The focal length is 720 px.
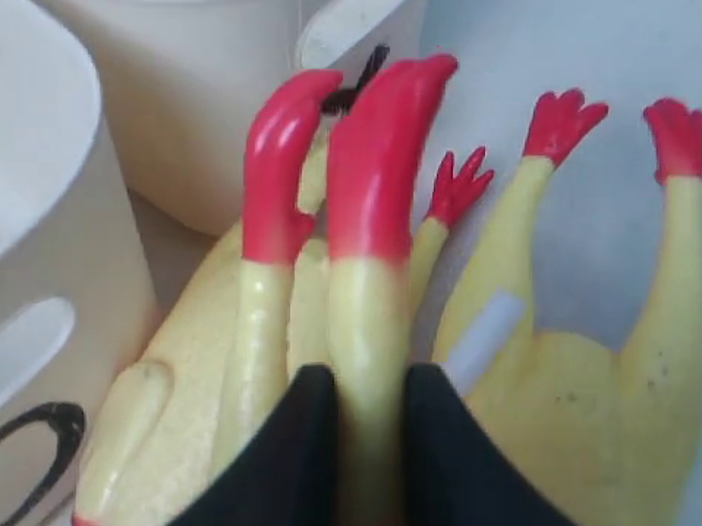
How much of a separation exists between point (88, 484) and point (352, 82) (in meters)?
0.183

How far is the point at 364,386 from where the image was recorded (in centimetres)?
10.5

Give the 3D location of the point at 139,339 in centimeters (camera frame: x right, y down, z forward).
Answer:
(-7.1, 2.6, 24.8)

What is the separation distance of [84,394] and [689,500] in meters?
0.229

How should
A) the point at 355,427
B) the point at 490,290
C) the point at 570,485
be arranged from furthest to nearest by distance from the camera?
the point at 490,290
the point at 570,485
the point at 355,427

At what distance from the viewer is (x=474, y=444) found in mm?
91

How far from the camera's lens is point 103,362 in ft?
0.760

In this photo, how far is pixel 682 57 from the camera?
42.6cm

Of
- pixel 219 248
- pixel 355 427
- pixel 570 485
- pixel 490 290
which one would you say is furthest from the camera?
pixel 219 248

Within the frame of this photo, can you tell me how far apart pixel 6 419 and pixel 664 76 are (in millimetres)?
382

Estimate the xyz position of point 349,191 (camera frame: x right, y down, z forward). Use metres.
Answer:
(0.000, -0.011, 0.111)

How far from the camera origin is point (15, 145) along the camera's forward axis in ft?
1.003

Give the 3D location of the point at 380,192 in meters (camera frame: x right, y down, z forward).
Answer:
(0.004, -0.011, 0.109)

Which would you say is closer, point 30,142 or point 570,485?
point 570,485

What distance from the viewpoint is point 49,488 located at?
252 mm

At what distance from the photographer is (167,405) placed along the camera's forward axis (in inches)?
8.91

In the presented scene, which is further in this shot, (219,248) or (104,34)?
(219,248)

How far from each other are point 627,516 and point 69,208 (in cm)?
17.1

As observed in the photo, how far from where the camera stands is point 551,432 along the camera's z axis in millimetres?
218

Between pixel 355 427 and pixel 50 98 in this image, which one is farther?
pixel 50 98

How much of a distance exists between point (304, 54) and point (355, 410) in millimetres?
187

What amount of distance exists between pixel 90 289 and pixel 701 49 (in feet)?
1.276

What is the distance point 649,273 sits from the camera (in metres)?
0.343
